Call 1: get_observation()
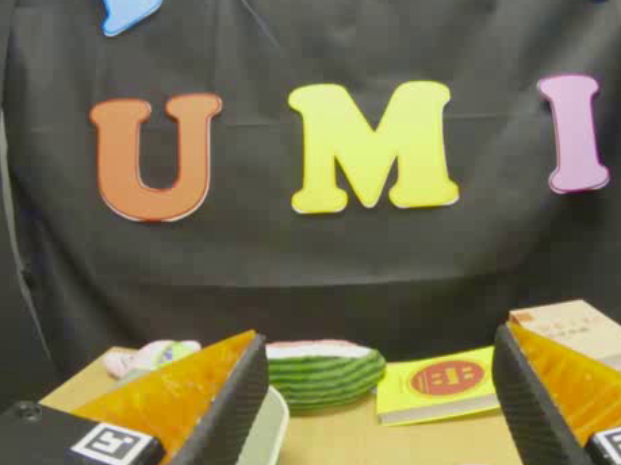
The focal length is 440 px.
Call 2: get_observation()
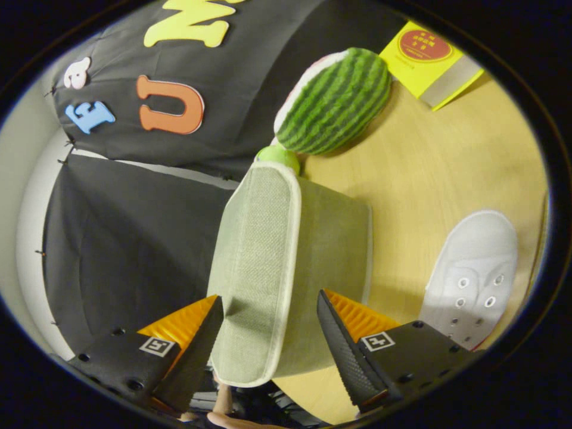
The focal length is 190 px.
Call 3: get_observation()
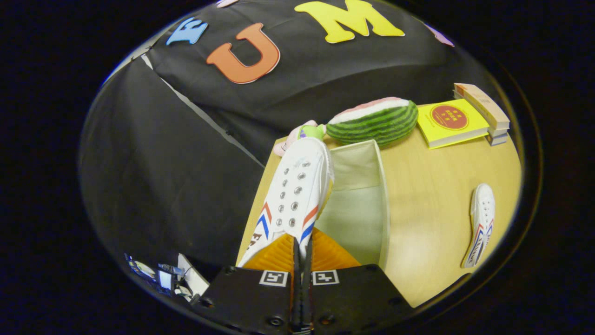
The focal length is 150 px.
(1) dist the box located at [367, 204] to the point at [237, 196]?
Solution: 752mm
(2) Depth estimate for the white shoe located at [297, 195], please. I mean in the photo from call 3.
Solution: 149mm
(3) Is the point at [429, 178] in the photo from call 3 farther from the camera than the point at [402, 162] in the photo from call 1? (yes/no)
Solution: no
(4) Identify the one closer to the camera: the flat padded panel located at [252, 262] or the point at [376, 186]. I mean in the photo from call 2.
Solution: the flat padded panel located at [252, 262]
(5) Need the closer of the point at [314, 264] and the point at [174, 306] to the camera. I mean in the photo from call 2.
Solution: the point at [314, 264]
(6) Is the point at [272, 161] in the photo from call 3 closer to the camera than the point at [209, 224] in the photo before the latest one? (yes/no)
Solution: yes
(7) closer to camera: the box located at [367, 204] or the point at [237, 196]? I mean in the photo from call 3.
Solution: the box located at [367, 204]
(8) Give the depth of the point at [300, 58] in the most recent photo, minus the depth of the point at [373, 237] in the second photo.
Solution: 173mm
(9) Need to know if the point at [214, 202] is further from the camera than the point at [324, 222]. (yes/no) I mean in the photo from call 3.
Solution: yes
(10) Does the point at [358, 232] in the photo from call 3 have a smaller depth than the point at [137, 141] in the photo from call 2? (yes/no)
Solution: yes
